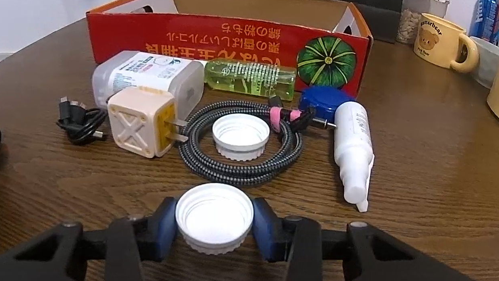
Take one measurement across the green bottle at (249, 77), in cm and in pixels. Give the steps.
Real size ≈ 3.1 cm
Edge pixels: (247, 94), (252, 62)
Size in the image = √((252 − 247)² + (94 − 62)²) = 32 px
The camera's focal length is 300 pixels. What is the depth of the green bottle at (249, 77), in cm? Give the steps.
Depth = focal length × real size / size in the image = 300 × 3.1 / 32 = 29.1 cm
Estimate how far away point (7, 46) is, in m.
0.94
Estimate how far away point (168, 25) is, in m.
0.30
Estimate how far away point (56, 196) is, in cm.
18.1
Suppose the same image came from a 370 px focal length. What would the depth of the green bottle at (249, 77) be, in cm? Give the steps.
Depth = focal length × real size / size in the image = 370 × 3.1 / 32 = 35.8 cm
